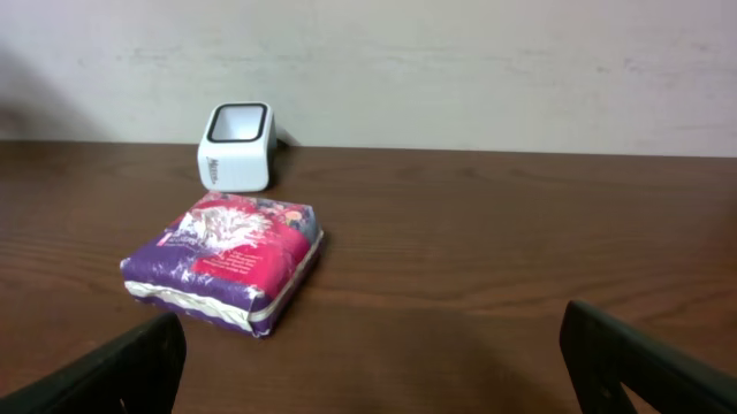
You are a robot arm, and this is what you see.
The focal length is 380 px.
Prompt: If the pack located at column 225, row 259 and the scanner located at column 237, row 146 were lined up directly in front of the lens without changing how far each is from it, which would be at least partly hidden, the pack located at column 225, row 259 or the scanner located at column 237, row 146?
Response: The scanner.

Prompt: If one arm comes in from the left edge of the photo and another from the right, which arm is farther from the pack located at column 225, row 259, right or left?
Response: Right.

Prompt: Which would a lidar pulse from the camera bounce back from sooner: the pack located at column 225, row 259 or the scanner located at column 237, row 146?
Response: The pack.

